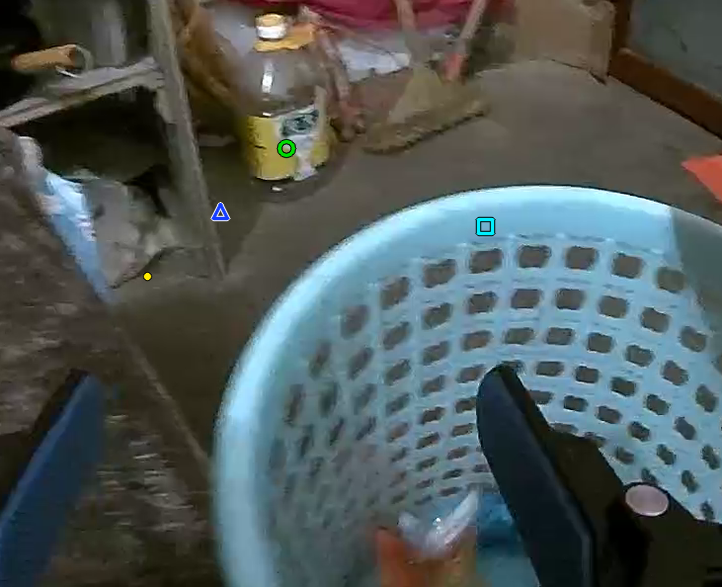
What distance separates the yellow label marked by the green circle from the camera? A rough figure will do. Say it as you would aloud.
Forty-two inches

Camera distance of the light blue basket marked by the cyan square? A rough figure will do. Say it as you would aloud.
Ten inches

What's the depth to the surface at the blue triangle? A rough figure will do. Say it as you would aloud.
Forty-three inches

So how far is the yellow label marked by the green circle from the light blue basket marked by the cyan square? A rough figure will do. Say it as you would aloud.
Thirty-three inches

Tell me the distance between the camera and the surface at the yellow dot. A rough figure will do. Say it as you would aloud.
Thirty-nine inches

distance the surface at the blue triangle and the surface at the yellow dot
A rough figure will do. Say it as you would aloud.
Eight inches

